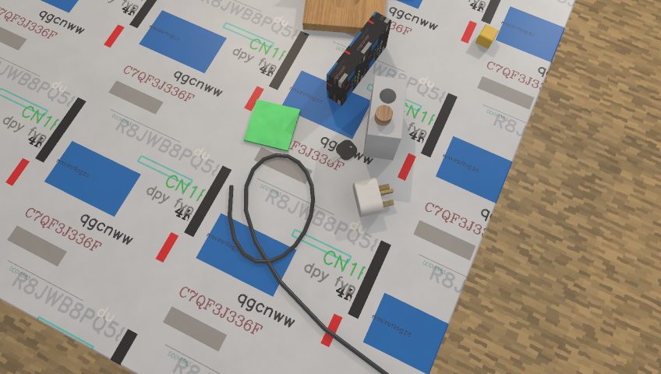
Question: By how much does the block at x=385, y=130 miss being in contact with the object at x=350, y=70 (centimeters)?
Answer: 3

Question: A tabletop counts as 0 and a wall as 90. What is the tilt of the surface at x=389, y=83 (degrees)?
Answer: 0

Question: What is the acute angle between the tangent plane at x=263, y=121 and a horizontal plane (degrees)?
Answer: 0

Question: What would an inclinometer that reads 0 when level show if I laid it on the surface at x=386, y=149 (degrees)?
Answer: 90

